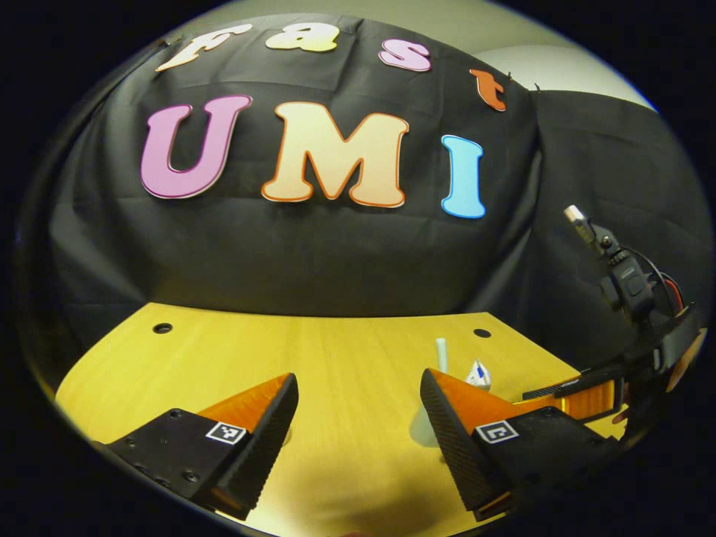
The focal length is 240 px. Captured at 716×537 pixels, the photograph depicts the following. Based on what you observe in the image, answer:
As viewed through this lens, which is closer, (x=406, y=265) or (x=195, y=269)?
(x=195, y=269)

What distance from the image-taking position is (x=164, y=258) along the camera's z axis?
0.462 metres

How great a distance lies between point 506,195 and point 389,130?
49.2 centimetres

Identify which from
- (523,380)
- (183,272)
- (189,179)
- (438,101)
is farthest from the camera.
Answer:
(438,101)

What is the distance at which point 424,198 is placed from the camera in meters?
0.630

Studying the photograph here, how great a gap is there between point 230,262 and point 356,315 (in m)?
0.383

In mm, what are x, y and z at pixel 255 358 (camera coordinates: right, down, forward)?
(-208, 204, 419)

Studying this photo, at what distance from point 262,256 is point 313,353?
0.941 feet

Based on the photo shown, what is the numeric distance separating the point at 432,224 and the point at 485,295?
0.397m

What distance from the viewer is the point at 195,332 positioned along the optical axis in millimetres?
452

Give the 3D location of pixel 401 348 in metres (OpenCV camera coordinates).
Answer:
(0.103, 0.215, 0.529)

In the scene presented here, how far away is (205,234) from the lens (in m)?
0.485

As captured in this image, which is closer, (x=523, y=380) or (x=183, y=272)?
(x=523, y=380)

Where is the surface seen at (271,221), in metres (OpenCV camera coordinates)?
(-0.206, -0.128, 0.529)

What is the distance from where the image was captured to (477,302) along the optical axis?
80.9 centimetres

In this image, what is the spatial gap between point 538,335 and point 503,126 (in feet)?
3.026

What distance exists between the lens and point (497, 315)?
812mm

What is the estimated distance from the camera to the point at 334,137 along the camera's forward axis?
1.664ft

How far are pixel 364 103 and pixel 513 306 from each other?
0.952 meters

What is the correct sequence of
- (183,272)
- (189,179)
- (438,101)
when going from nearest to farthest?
1. (189,179)
2. (183,272)
3. (438,101)

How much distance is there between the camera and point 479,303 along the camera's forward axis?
0.810m

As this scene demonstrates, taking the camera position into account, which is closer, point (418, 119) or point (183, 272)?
point (183, 272)

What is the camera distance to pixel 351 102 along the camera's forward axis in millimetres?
492
